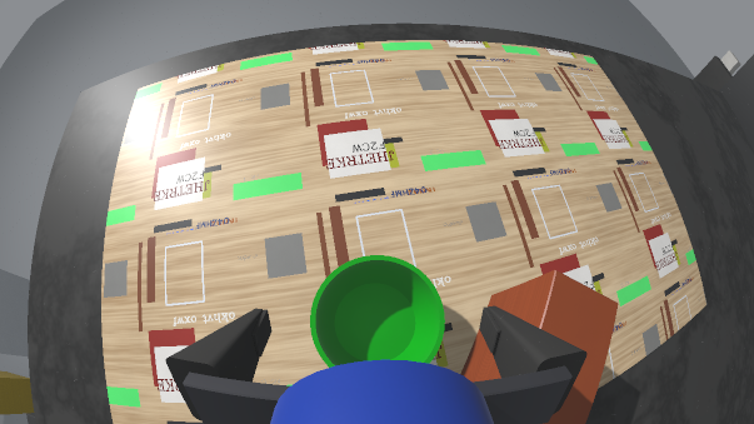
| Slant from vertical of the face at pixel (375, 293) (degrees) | 90 |
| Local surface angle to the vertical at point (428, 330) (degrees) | 21 |
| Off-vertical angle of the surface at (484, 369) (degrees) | 0 |
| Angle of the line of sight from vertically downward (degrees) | 24 |
